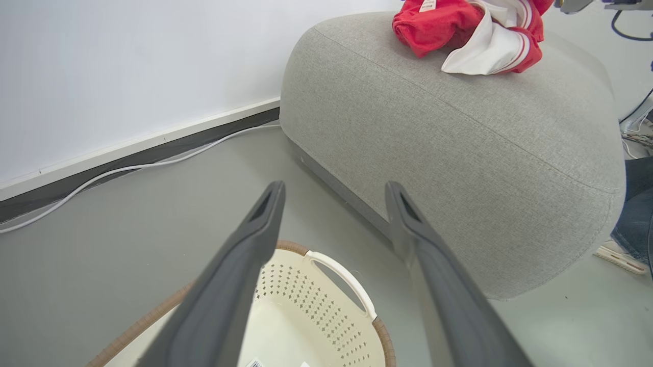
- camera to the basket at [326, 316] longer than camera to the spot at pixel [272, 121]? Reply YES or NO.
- NO.
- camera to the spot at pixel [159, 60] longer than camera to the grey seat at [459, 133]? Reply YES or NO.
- YES.
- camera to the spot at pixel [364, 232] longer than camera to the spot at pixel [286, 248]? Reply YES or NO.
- YES.
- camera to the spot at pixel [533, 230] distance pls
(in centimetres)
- Approx. 27.0 cm.
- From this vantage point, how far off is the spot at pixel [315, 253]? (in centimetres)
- Approx. 30.4 cm.
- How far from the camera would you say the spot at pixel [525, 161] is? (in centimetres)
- Approx. 26.7 cm.
